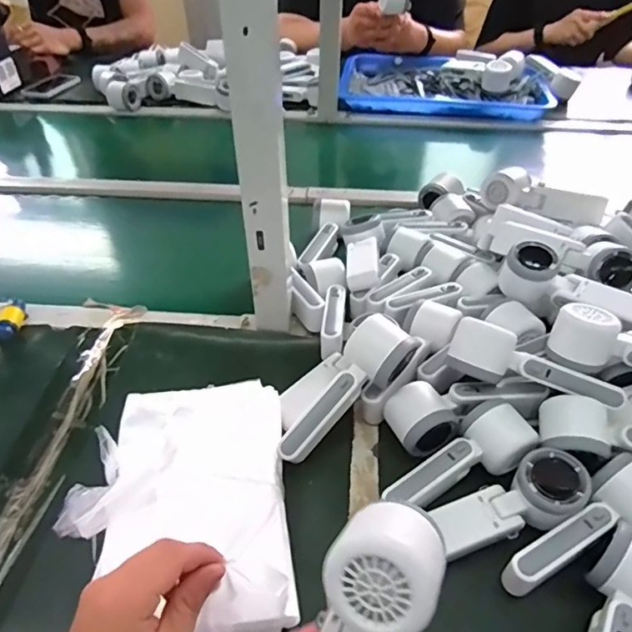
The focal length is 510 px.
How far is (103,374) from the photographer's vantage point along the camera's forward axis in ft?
1.891

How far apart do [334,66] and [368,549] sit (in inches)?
41.45

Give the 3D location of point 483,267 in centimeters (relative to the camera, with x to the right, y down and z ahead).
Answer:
(21.4, -6.2, 66.1)

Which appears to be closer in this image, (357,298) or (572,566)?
(572,566)

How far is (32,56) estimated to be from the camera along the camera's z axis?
1.333 metres

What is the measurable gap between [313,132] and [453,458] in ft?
2.980

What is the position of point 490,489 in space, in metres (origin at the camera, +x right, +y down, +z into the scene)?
(0.156, 0.155, 0.452)

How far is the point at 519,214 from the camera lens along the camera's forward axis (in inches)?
25.88

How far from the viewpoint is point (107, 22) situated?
4.987ft

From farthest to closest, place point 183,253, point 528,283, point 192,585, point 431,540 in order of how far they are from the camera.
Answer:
point 183,253 → point 528,283 → point 192,585 → point 431,540

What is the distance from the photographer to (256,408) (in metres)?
0.495

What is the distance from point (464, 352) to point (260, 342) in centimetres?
23.2

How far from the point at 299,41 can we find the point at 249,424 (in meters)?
1.267

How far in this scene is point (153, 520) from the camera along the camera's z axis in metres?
0.396

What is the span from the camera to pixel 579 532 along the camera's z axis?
0.410 meters

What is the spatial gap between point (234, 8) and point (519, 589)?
1.666ft

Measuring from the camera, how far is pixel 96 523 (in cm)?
40.1

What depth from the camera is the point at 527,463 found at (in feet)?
1.457

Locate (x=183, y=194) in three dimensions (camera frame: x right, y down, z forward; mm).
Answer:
(-229, -209, 901)

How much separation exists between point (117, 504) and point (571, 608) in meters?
0.374

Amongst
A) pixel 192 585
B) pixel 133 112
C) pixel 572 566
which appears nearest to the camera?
pixel 192 585

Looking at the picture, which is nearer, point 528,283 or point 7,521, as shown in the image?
point 7,521

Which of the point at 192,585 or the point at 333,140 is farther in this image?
the point at 333,140
